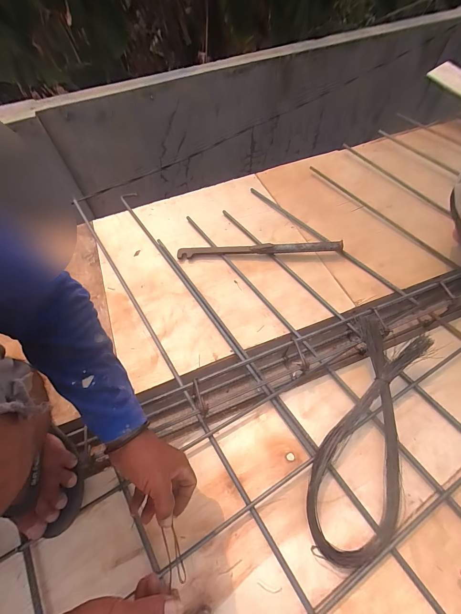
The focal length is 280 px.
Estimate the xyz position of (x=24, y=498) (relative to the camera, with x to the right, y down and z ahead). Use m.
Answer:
(-0.310, 0.289, 0.421)

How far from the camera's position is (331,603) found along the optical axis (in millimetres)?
398

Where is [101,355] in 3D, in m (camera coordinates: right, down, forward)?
(-0.166, 0.062, 0.360)

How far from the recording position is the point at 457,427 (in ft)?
1.676

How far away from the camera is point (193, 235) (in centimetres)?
79.2

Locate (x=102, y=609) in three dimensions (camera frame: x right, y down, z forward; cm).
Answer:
(-12.6, 29.9, 27.6)

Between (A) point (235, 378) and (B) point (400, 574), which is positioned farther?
(A) point (235, 378)

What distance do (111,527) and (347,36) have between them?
7.047 feet

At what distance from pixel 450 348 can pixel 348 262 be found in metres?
0.283

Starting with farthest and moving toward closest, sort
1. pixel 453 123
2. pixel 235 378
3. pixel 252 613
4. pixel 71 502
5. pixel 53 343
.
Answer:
pixel 453 123
pixel 235 378
pixel 71 502
pixel 252 613
pixel 53 343

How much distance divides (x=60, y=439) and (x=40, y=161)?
1522mm

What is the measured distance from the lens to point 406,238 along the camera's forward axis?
0.736m

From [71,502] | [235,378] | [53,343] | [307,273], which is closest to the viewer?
[53,343]

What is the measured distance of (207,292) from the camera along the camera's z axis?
699 millimetres

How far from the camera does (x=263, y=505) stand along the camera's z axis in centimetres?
47.2

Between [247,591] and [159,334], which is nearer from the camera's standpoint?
[247,591]

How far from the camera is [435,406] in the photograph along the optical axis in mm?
531

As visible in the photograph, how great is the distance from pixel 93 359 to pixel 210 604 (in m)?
0.402

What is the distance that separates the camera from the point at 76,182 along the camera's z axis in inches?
62.40

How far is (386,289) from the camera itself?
659 mm

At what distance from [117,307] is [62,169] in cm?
125.0

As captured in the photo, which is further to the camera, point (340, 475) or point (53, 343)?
point (340, 475)

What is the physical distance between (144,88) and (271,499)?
5.718 feet
